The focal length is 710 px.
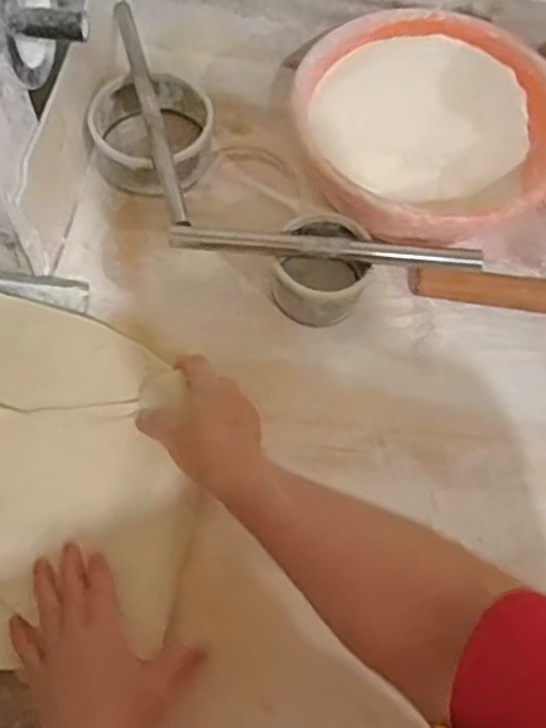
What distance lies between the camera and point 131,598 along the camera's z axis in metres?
0.580

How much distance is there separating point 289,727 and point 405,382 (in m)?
0.330

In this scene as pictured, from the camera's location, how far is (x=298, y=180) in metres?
0.786

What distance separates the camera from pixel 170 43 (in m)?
0.825

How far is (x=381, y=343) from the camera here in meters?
0.716

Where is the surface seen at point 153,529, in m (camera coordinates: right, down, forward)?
(-0.102, 0.141, 0.594)

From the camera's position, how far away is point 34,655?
1.749ft

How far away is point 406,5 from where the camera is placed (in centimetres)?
77.0

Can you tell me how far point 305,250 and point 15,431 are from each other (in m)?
0.310

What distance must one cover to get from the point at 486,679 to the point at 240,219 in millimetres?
529

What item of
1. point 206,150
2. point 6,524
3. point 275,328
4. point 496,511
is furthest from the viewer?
point 206,150

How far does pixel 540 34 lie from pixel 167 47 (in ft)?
1.342

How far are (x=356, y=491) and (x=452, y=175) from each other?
1.195ft

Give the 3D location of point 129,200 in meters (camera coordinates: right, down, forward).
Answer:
(-0.156, -0.176, 0.760)

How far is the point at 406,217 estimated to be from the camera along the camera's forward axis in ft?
2.167

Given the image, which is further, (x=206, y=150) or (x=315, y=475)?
(x=206, y=150)

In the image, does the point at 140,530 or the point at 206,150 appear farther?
the point at 206,150

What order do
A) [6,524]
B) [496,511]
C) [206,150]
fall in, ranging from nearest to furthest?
[6,524] → [496,511] → [206,150]

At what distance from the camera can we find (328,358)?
703 millimetres

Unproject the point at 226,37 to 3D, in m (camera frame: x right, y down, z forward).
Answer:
(-0.055, -0.376, 0.822)

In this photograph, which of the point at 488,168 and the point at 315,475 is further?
the point at 488,168

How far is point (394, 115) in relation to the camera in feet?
2.482

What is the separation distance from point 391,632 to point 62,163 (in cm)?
54.0
